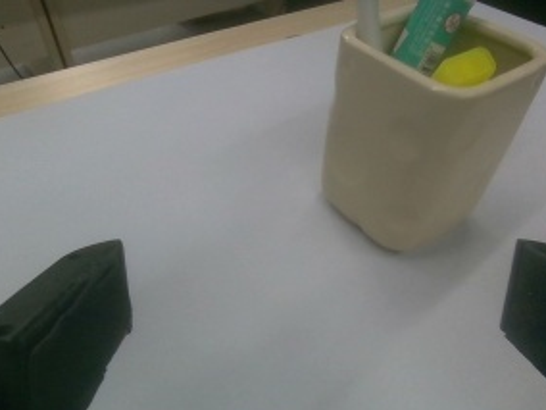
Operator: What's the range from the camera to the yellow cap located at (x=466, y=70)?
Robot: 7 inches
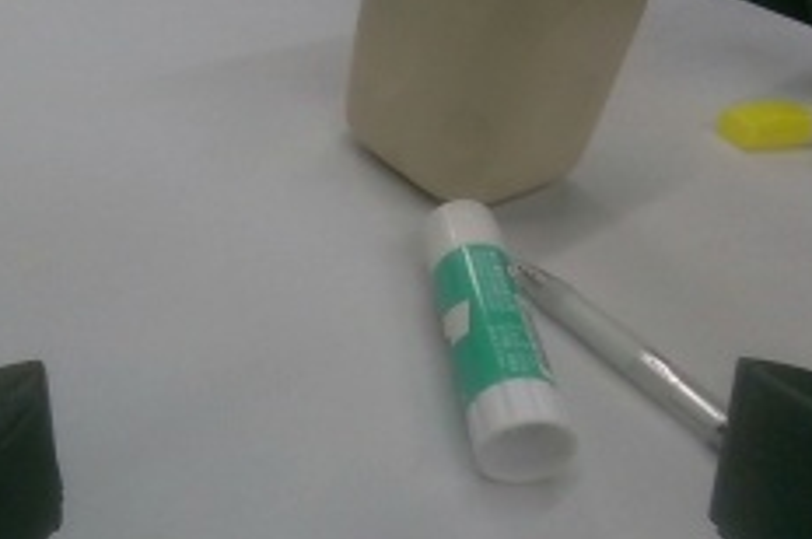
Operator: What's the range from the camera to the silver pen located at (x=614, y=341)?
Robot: 9 inches
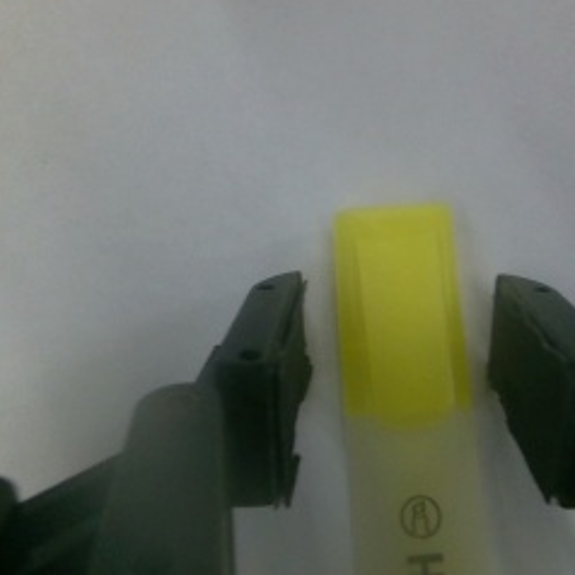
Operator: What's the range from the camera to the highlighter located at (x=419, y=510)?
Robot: 4 inches
